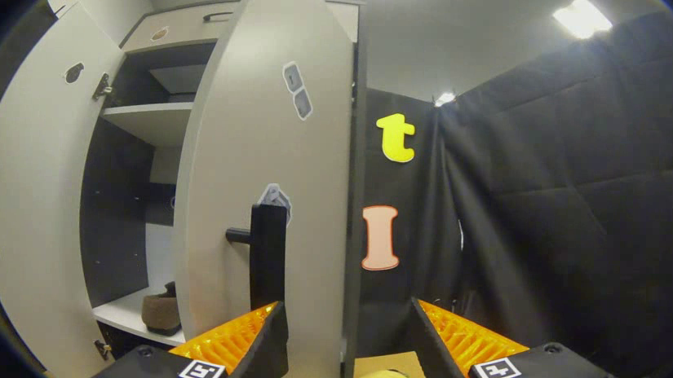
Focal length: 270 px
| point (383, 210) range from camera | 113.0 cm |
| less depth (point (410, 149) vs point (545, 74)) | Point (545, 74) |
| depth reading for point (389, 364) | 73.0 cm |
